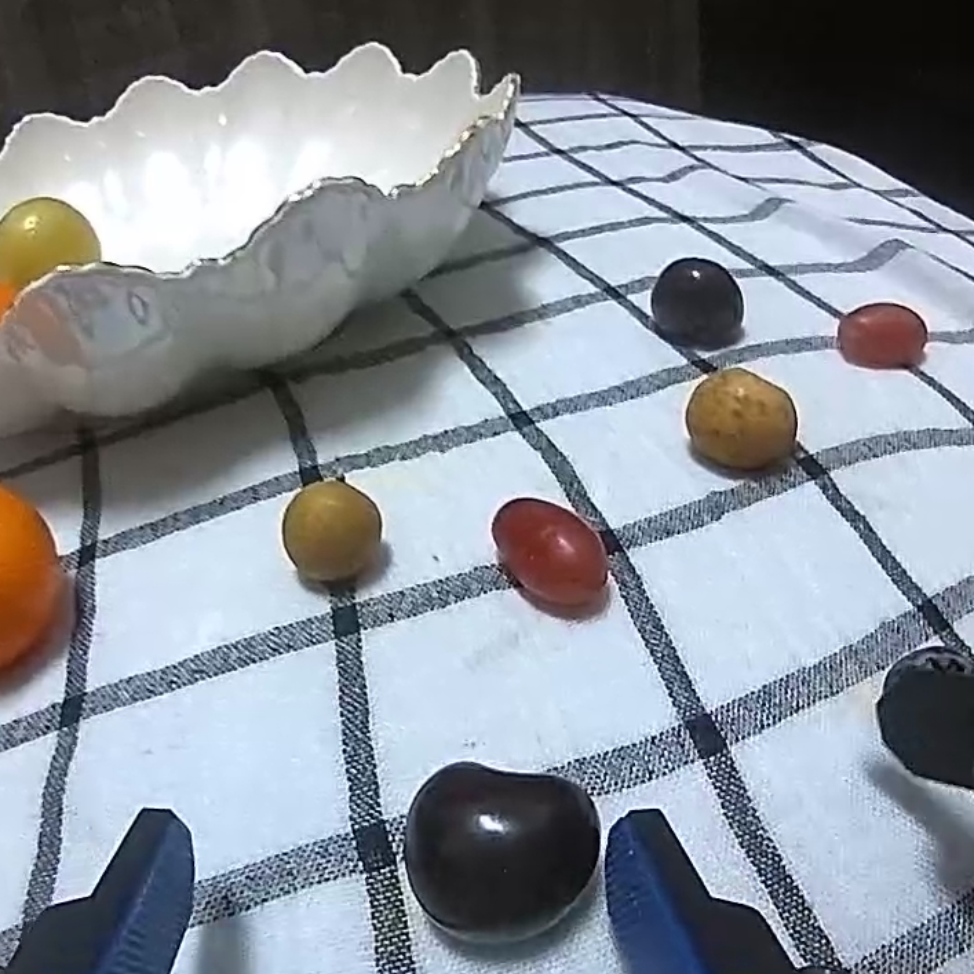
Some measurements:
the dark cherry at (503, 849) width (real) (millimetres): 27
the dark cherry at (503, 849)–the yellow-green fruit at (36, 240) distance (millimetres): 285
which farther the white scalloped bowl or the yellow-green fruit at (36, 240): white scalloped bowl
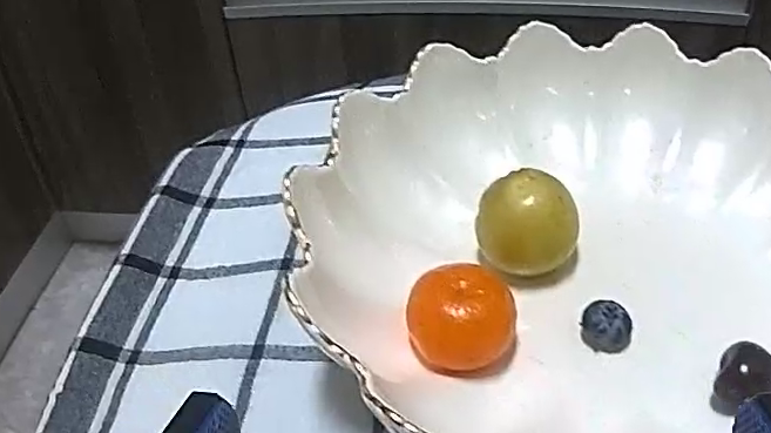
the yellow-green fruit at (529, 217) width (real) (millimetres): 45
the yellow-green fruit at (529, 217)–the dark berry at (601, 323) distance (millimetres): 55
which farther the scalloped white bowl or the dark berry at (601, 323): scalloped white bowl
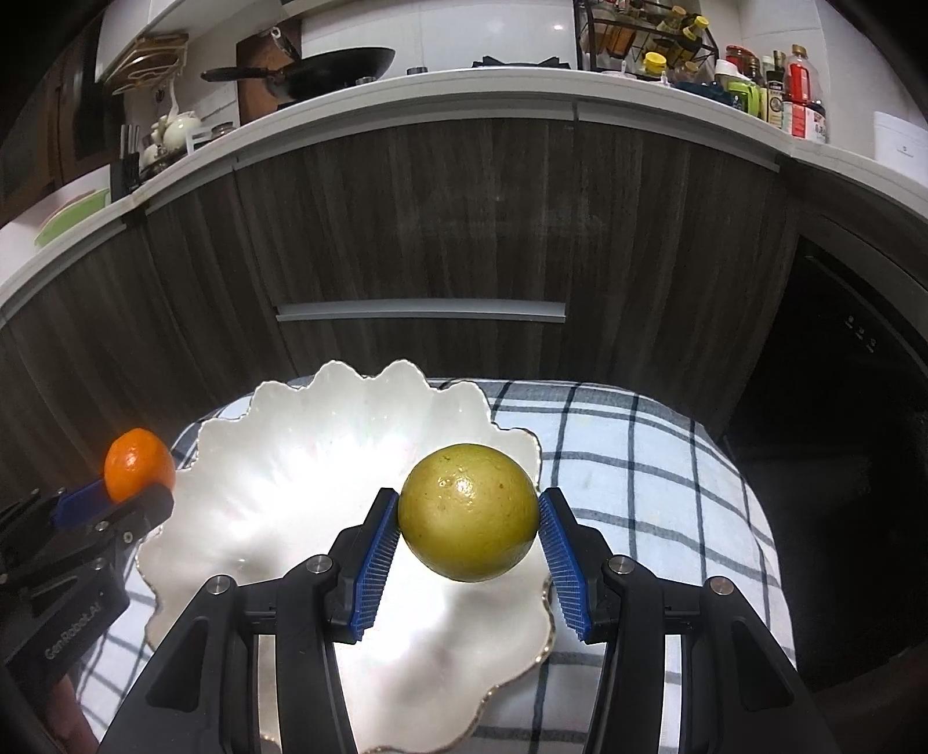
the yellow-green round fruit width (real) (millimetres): 43
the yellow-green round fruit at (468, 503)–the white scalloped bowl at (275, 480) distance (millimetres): 235
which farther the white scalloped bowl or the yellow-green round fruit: white scalloped bowl
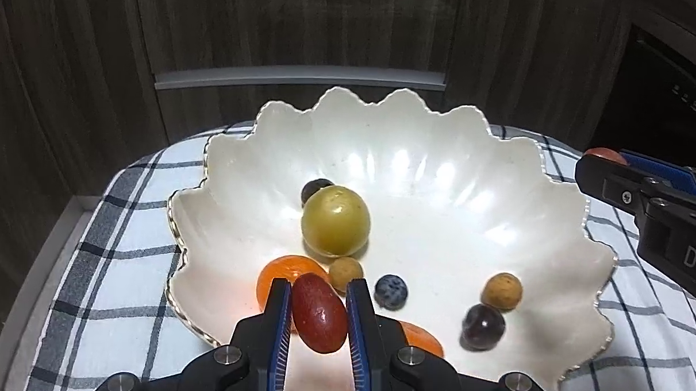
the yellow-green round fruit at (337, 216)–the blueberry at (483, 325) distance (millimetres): 114
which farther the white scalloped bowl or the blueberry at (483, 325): white scalloped bowl
